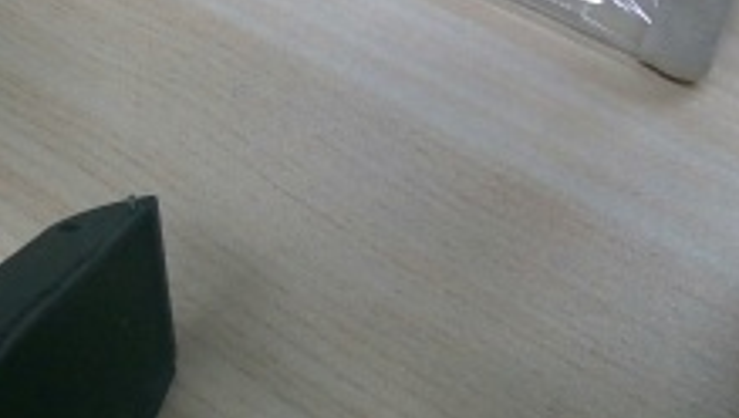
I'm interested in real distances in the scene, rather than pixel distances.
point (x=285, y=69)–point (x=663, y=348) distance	7 cm
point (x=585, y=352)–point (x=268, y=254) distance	5 cm
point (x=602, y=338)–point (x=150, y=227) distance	6 cm
